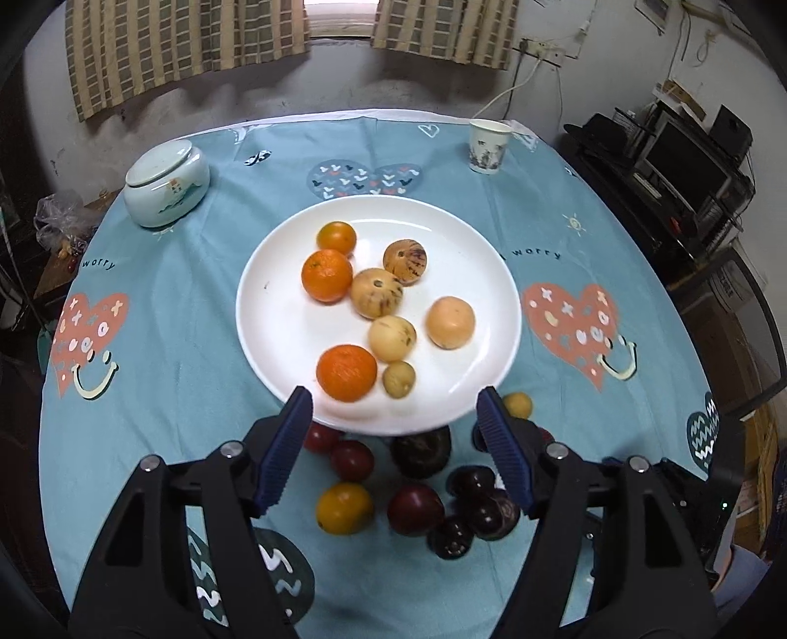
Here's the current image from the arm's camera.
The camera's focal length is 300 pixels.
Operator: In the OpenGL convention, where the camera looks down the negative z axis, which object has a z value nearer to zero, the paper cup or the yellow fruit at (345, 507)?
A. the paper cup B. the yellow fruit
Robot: B
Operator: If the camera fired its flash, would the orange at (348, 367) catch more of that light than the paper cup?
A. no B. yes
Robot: B
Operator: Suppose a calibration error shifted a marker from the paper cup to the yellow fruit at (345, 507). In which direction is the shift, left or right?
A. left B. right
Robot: A
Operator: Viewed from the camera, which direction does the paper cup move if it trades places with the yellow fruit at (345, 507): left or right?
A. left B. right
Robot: A
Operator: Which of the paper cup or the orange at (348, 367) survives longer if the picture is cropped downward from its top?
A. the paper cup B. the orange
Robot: B
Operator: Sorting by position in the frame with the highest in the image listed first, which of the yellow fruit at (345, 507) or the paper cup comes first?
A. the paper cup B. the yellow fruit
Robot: A
